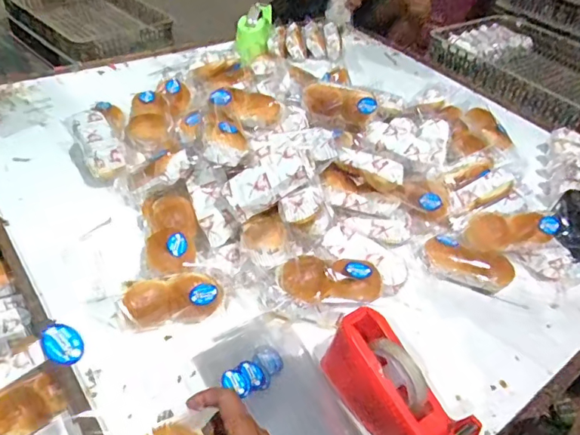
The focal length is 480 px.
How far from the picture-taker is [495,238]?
32.51 inches

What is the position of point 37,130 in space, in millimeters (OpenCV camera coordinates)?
(-541, -187, 1024)

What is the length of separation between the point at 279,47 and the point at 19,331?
101.6 centimetres

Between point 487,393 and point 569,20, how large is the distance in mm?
1703

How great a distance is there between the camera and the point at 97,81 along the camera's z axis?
1194 mm

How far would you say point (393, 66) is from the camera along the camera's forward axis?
153.5 centimetres

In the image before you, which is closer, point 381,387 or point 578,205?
point 381,387

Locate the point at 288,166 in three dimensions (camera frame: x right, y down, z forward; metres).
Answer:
(-0.003, -0.073, 0.688)

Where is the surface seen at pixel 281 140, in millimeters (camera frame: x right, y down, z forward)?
(-14, -124, 767)

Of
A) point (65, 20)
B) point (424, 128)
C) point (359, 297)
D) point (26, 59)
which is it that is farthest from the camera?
point (65, 20)

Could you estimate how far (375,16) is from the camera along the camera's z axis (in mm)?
1789

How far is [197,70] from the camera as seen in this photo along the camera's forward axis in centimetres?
115.8

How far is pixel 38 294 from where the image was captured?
2.277 ft

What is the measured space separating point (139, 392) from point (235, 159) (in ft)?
1.138

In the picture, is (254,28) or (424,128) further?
(254,28)

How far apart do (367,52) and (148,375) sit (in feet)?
4.231

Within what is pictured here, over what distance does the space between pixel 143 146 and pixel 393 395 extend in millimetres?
641

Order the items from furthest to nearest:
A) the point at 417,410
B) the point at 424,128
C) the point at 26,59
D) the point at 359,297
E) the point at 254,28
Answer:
the point at 26,59
the point at 254,28
the point at 424,128
the point at 359,297
the point at 417,410

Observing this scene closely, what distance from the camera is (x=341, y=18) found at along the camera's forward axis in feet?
5.018

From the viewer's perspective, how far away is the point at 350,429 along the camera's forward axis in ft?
1.959

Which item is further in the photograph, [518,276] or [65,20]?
[65,20]

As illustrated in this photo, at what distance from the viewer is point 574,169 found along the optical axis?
1.026m

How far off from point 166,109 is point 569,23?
1612 millimetres
